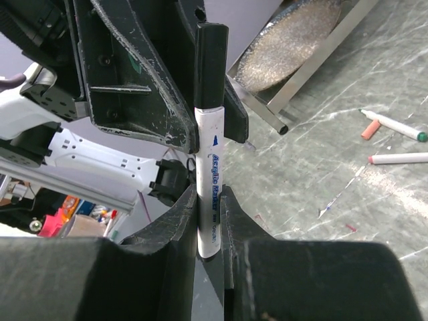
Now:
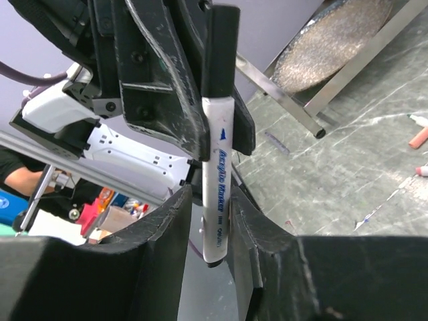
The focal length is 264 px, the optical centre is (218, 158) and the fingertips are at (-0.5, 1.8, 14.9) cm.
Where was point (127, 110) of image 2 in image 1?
[96, 112]
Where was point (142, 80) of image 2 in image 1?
[111, 83]
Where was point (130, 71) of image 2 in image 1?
[97, 74]
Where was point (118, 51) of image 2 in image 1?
[83, 54]
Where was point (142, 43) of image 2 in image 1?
[109, 47]
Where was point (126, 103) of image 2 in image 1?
[94, 106]
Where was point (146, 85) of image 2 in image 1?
[118, 88]
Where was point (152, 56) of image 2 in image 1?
[123, 59]
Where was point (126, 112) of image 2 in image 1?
[94, 114]
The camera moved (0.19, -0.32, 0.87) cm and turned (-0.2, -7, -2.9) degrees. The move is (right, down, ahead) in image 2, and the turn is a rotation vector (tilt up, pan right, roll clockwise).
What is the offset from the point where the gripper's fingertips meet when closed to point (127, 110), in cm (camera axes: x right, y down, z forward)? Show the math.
Match in image 1: (96, 112)
Lens distortion: small
Without the rotation = (96, 112) rotated by (0.2, 7, 2.9) degrees = (135, 108)
Parallax in x = 135 - 127 = 8 px, too small to triangulate
Depth by eye ≈ 15.1 cm
Right of the camera = (x - centre x) × depth / focal length = (127 - 218) × 15.1 / 264 = -5.2 cm
Down from the camera = (y - centre y) × depth / focal length = (110 - 158) × 15.1 / 264 = -2.7 cm
From the fingertips = (right, down, depth) - fingertips = (-5.2, -2.7, 15.1) - (-0.5, 1.8, 14.9) = (-4.7, -4.5, 0.2) cm
Between the fingers? no
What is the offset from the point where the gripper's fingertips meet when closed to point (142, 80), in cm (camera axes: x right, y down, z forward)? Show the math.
Match in image 1: (111, 83)
Lens distortion: small
Without the rotation = (111, 83) rotated by (0.2, 7, 2.9) degrees = (151, 81)
Parallax in x = 151 - 142 = 9 px, too small to triangulate
Depth by eye ≈ 14.8 cm
Right of the camera = (x - centre x) × depth / focal length = (142 - 218) × 14.8 / 264 = -4.3 cm
Down from the camera = (y - centre y) × depth / focal length = (80 - 158) × 14.8 / 264 = -4.4 cm
From the fingertips = (right, down, depth) - fingertips = (-4.3, -4.4, 14.8) - (-0.5, 1.8, 14.9) = (-3.8, -6.2, -0.1) cm
Between the fingers? no
